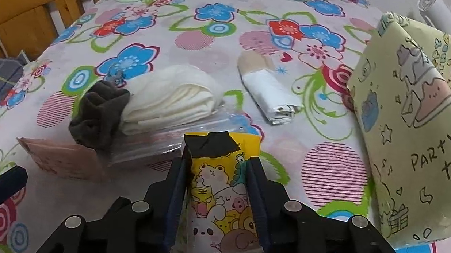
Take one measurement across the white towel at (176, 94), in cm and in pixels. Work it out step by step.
True size ≈ 7.2 cm
Opposite edges: (124, 108), (217, 85)
Size in pixels = √((217 - 124)² + (108 - 85)²) = 96 px
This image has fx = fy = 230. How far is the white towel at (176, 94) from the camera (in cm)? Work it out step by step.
Distance from the camera = focal length × true size / size in pixels = 230 × 7.2 / 96 = 17.2 cm
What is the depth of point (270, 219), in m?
0.074
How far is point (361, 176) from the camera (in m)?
0.144
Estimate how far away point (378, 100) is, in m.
0.137
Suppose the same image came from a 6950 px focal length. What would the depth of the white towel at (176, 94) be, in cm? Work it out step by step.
Distance from the camera = focal length × true size / size in pixels = 6950 × 7.2 / 96 = 521.2 cm
